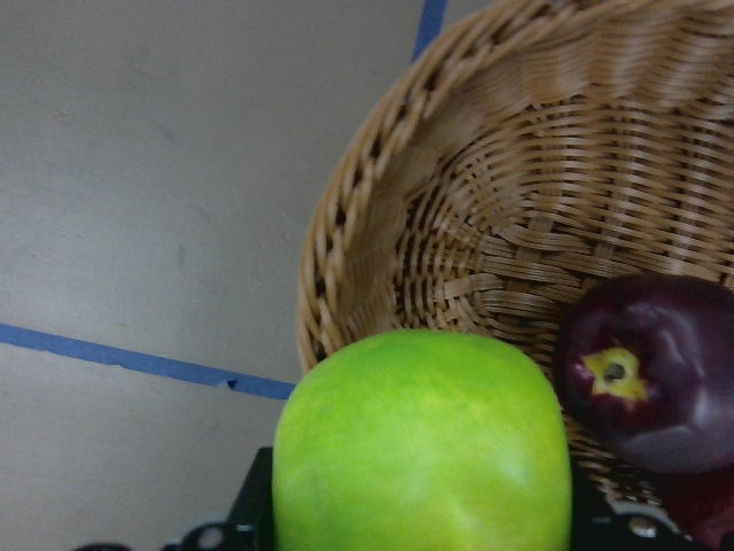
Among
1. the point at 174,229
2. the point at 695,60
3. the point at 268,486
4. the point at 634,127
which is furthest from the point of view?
the point at 174,229

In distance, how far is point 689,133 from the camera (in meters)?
0.234

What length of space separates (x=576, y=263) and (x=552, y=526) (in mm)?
143

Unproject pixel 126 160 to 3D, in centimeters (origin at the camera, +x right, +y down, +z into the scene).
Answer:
(-11.4, -5.4, 25.0)

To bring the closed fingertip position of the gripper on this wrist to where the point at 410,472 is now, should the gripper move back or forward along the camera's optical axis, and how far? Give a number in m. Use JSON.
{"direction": "back", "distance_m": 0.019}

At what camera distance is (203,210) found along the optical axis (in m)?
0.254

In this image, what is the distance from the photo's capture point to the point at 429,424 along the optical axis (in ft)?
0.475

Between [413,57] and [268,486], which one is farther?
[413,57]

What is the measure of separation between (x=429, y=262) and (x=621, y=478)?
14.2 centimetres

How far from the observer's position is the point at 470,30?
17.4cm

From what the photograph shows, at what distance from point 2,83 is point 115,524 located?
0.230 meters

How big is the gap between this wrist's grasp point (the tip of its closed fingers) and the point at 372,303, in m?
0.086

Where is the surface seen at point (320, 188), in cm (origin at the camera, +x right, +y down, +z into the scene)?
(-2.3, -4.1, 25.2)

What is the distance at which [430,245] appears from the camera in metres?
0.247

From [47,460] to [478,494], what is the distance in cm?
24.8

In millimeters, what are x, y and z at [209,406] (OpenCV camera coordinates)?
(-82, 68, 275)

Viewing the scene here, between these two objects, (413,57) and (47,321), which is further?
(47,321)

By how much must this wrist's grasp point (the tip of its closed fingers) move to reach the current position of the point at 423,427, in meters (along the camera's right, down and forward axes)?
(0.003, -0.016, -0.016)

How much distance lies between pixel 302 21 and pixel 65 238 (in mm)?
152

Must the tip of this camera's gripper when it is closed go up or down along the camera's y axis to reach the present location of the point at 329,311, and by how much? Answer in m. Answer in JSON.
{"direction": "up", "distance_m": 0.044}

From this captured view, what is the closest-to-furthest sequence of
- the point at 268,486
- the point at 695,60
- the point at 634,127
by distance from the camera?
the point at 268,486
the point at 695,60
the point at 634,127

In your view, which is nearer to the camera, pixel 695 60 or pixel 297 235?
pixel 695 60

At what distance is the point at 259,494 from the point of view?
0.410ft

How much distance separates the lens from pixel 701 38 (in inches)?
7.47

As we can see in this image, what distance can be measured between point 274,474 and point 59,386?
0.182 meters

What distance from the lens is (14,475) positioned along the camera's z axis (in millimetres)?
283

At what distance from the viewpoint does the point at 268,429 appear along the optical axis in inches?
10.92
